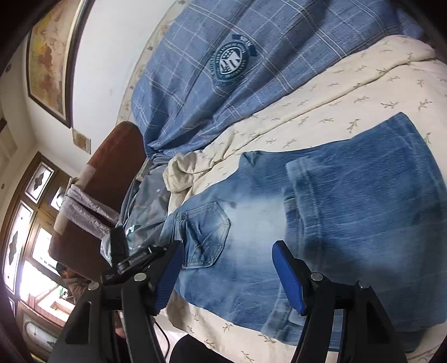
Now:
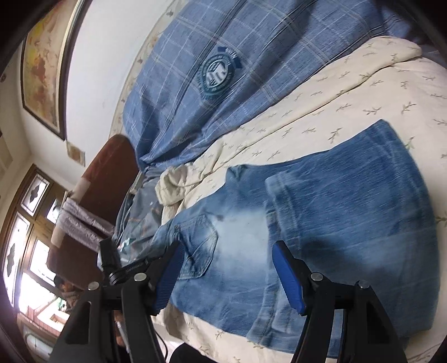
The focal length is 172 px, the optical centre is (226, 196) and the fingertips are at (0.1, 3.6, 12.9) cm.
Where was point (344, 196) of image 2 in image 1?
[366, 184]
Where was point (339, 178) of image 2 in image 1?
[362, 166]
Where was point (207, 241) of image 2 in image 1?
[218, 228]
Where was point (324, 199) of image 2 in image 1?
[346, 186]
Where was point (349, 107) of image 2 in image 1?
[366, 100]
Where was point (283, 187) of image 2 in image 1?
[305, 172]
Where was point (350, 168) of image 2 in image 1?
[372, 156]
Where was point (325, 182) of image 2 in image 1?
[347, 169]
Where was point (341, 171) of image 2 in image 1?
[363, 159]
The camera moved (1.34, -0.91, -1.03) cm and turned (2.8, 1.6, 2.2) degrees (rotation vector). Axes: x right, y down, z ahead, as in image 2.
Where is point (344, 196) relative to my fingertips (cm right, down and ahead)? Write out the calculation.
In image 1: (366, 184)
Lens distortion: too large to triangulate
Estimated depth ≈ 12.4 cm
Right of the camera ≈ 10.2 cm
Down from the camera ≈ 0.0 cm
Offset = (right, down, depth) − fingertips = (10.2, 0.0, 12.4) − (0.1, 3.6, 12.9) = (10.1, -3.6, -0.5) cm
Between the fingers? no
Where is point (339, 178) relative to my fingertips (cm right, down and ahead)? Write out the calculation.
In image 1: (362, 166)
Lens distortion: too large to triangulate
Estimated depth ≈ 12.6 cm
Right of the camera ≈ 9.9 cm
Down from the camera ≈ -1.6 cm
Offset = (right, down, depth) − fingertips = (9.9, -1.6, 12.6) − (0.1, 3.6, 12.9) = (9.8, -5.2, -0.3) cm
Between the fingers? no
